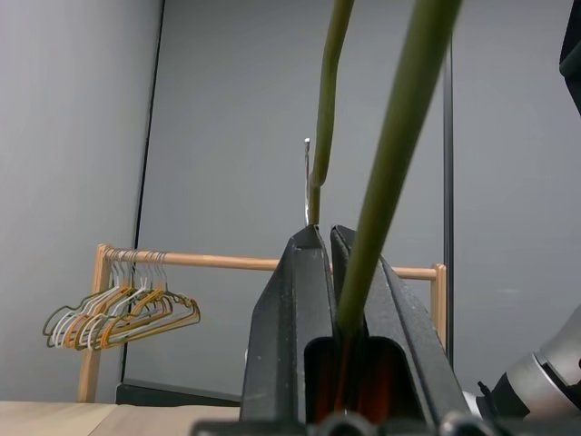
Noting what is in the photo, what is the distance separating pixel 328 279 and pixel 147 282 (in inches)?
30.60

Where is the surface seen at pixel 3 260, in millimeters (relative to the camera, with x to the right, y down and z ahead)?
(-652, 93, 799)

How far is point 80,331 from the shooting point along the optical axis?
2.052 feet

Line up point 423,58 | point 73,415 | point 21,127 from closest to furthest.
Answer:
point 423,58, point 73,415, point 21,127

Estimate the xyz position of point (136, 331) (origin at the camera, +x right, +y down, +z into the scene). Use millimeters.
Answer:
(-311, 226, 717)

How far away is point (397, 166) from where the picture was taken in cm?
5.8

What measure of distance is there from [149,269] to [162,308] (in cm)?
11.1

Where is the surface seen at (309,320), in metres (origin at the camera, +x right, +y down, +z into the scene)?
(0.003, 0.018, 0.062)

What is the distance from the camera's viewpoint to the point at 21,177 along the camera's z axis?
843 millimetres

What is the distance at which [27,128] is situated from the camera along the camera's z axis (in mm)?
857

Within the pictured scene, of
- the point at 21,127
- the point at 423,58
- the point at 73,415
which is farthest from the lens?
the point at 21,127

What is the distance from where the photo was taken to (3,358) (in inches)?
31.87

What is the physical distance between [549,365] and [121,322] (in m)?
0.682

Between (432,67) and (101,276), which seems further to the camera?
(101,276)

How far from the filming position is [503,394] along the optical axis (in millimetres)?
342

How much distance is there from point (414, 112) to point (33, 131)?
1.071 m

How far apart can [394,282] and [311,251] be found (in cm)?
1.9

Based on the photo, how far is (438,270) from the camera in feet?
2.416

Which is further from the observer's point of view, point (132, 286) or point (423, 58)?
point (132, 286)

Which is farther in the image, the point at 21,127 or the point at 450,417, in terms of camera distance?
the point at 21,127

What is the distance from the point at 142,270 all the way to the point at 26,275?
1.150 feet

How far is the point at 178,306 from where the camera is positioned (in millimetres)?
855

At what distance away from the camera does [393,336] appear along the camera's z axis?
61mm
